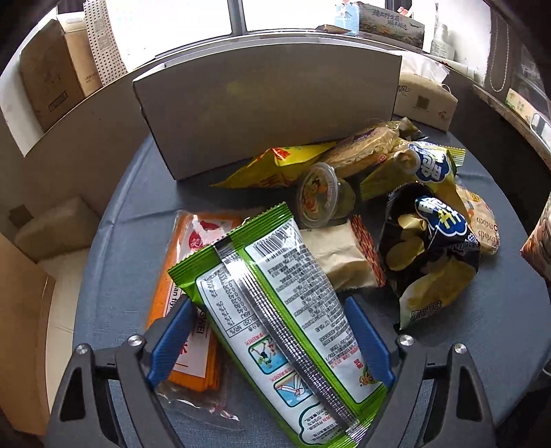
To fit around the small cup, the fingers should spread 0.042 m.
Out of the counter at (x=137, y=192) and the green packet, the one further from the camera is the counter.
The grey box appears at a camera distance of 0.182 m.
